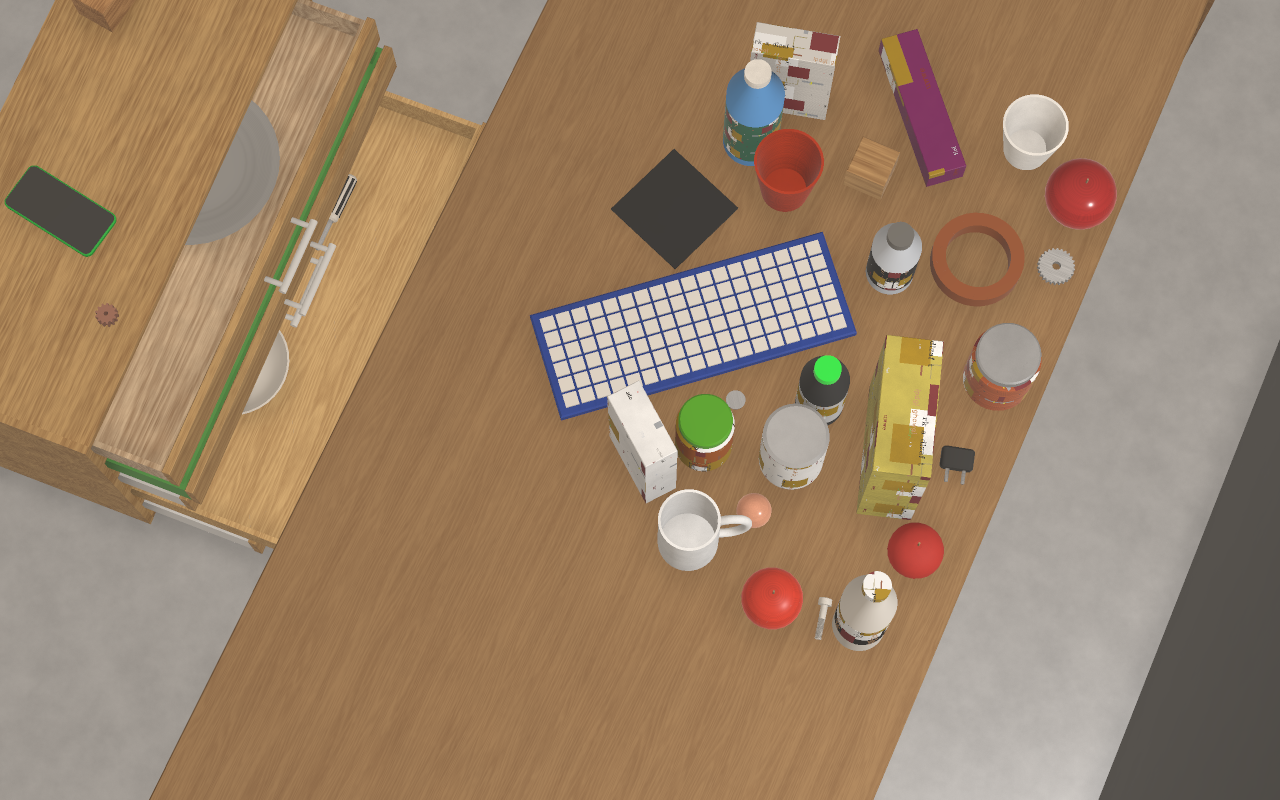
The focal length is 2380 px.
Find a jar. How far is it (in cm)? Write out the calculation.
Location: (704, 432)
Edge pixels: (675, 432), (733, 432)
Size in the image = 733 - 675 = 58 px
True size ≈ 6.4 cm
Distance from the camera = focal length · true size / size in the image = 2380 · 6.4 / 58 = 262.6 cm
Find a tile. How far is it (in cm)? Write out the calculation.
Location: (674, 208)
Edge pixels: (644, 178), (705, 239)
Size in the image = √((705 - 644)² + (239 - 178)²) = 86 px
True size ≈ 10.5 cm
Distance from the camera = focal length · true size / size in the image = 2380 · 10.5 / 86 = 290.6 cm
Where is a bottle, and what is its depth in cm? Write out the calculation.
Location: (864, 611)
Edge pixels: (841, 598), (890, 622)
Size in the image = √((890 - 841)² + (622 - 598)²) = 55 px
True size ≈ 5.8 cm
Distance from the camera = focal length · true size / size in the image = 2380 · 5.8 / 55 = 251.0 cm
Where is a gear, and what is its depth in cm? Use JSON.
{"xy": [1056, 259], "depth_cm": 279.6}
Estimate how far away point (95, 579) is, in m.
3.625
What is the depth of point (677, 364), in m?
2.754
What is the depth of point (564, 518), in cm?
272.3
